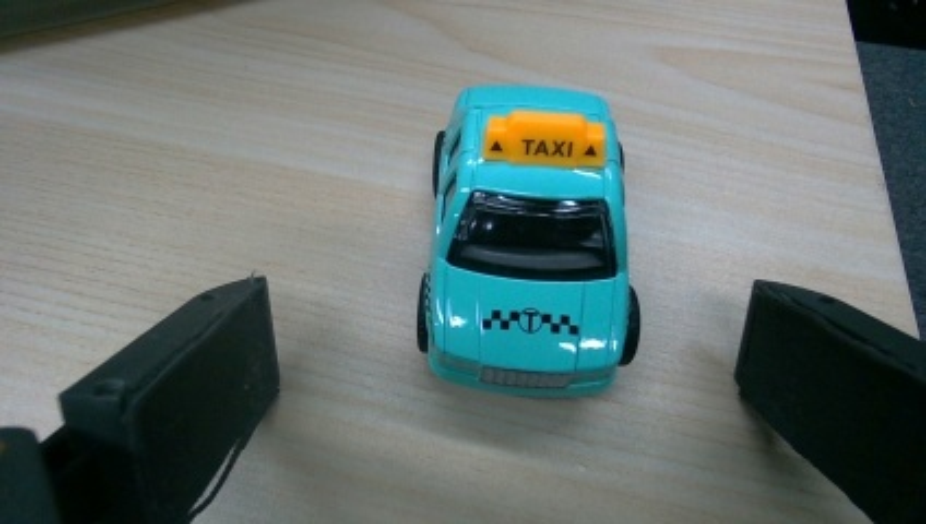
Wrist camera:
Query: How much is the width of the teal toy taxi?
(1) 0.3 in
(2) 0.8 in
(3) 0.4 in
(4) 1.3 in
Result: 4
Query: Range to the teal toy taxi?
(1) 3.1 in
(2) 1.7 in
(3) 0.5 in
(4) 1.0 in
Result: 1
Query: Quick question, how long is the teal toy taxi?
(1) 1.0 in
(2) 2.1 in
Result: 2
